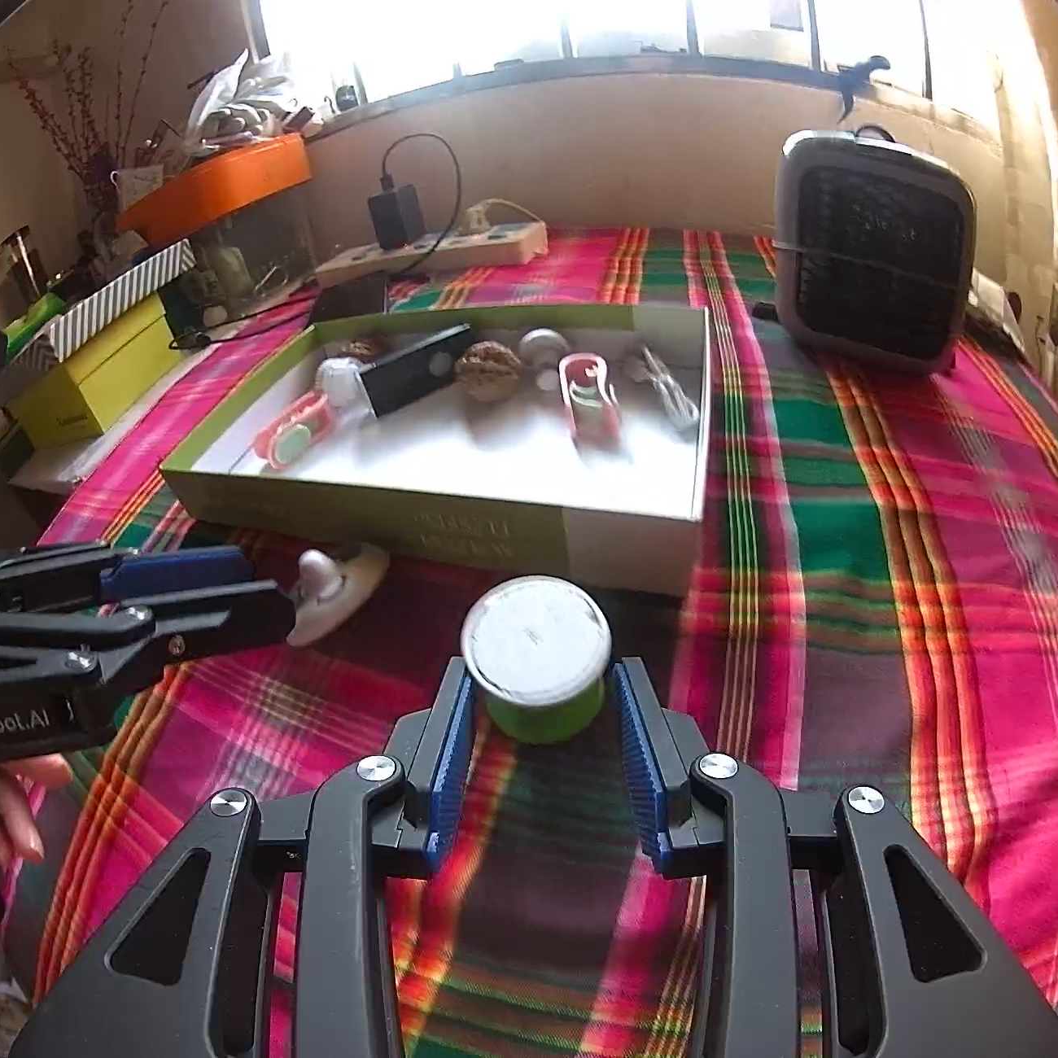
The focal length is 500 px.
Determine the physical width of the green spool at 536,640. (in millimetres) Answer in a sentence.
The green spool at 536,640 is approximately 33 millimetres in width.

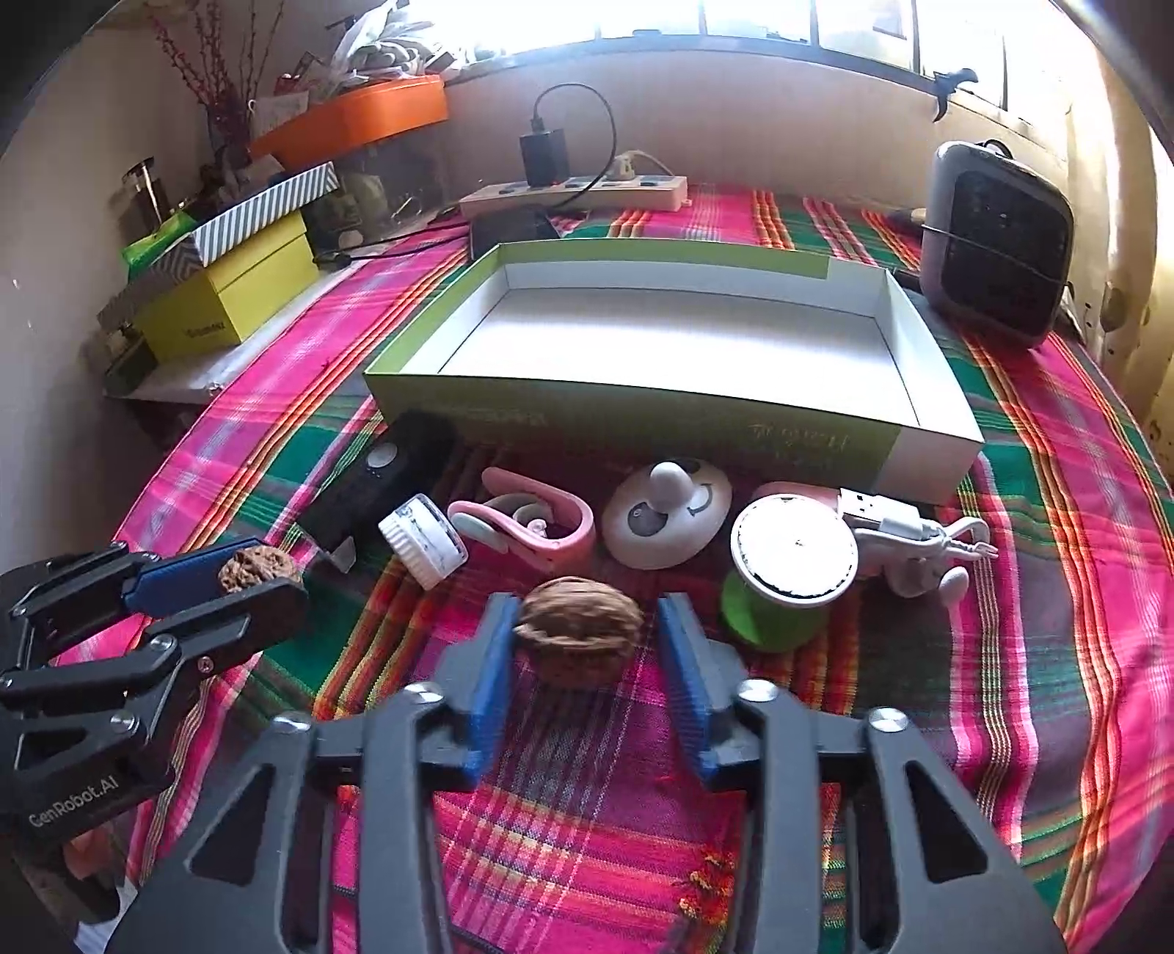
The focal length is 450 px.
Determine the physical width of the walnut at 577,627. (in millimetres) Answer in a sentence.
The walnut at 577,627 is approximately 30 millimetres in width.

